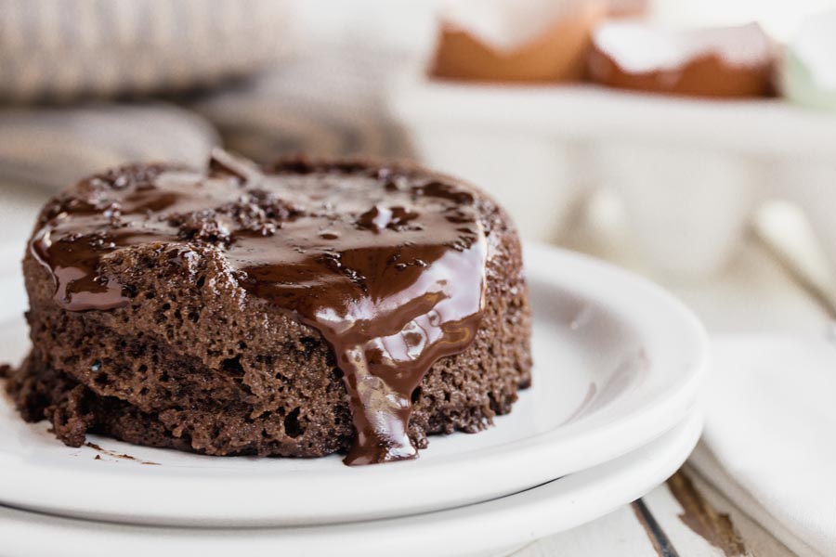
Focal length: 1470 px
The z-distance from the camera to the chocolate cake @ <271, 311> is 22.2 centimeters.
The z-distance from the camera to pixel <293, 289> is 22.1 centimeters.
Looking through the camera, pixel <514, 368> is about 25.3 centimeters away.
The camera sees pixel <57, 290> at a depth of 23.2 centimeters.
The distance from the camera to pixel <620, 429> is 21.0 centimeters.
